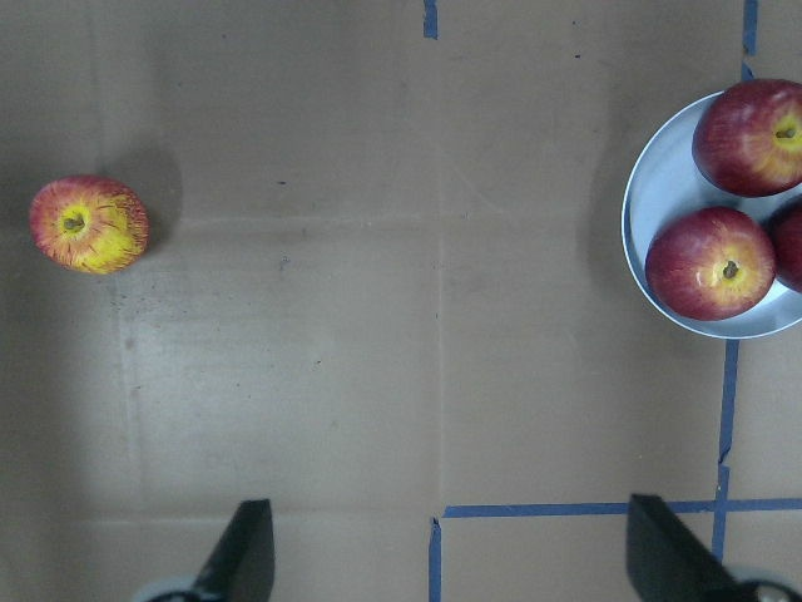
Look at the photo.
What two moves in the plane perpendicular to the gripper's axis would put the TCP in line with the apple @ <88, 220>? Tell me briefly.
Shift 22.2 cm left and 8.9 cm up.
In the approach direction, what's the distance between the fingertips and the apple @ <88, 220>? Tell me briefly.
Around 23.2 cm forward.
